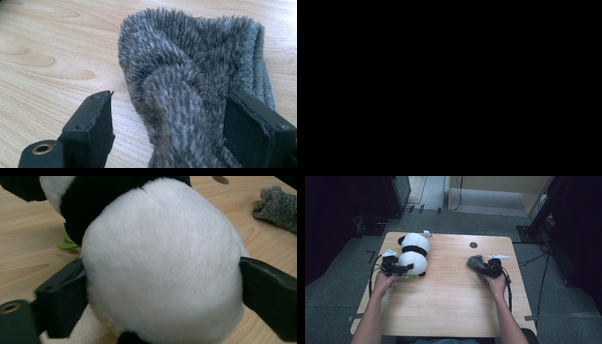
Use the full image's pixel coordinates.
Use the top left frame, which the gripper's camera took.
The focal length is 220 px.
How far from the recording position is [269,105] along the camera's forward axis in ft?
0.43

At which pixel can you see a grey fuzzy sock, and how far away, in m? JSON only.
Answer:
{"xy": [184, 98], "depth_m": 0.083}

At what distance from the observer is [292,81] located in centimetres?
15.3

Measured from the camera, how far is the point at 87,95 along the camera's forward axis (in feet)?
0.61

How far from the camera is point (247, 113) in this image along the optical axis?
0.08m

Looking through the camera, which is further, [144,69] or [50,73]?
[50,73]

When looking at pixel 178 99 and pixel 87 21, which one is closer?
pixel 178 99

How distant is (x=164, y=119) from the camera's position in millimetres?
80

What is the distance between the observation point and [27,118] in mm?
187

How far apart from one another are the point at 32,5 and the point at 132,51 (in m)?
0.23

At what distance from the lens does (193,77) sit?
0.314 feet

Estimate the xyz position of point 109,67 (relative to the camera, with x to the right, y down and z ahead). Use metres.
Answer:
(-0.034, -0.014, 0.198)

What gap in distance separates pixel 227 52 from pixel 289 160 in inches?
3.07

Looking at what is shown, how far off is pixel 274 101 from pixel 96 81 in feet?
0.45

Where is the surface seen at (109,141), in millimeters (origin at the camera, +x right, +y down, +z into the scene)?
(-16, 25, 94)

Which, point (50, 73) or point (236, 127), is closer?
point (236, 127)

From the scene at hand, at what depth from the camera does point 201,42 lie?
134mm

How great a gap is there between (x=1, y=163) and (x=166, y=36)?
158 mm
